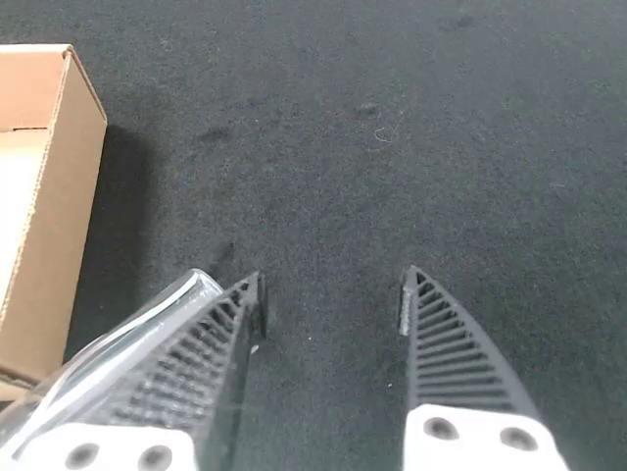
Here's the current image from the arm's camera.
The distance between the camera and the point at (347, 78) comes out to 27 centimetres.
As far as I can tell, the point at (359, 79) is 27 centimetres from the camera.
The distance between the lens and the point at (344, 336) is 19 centimetres.
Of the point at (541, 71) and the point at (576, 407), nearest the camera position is the point at (576, 407).
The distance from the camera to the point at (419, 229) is 22 centimetres.
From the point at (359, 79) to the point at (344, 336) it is 16 centimetres.
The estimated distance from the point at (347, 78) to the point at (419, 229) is 11 centimetres.
